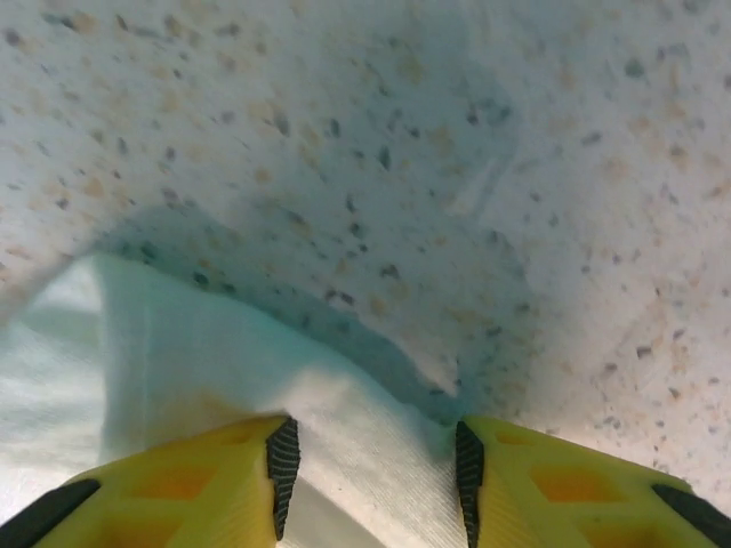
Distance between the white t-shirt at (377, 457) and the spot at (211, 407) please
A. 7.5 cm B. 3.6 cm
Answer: B
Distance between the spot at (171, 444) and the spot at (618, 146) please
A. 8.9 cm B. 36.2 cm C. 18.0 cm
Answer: A
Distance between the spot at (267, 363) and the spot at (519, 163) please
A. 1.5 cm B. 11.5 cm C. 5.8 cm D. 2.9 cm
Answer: C
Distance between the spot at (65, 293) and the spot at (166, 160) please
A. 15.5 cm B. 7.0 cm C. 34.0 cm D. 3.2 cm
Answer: D
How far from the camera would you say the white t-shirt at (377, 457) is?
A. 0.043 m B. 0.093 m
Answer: B
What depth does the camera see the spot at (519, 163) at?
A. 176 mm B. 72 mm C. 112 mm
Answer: B
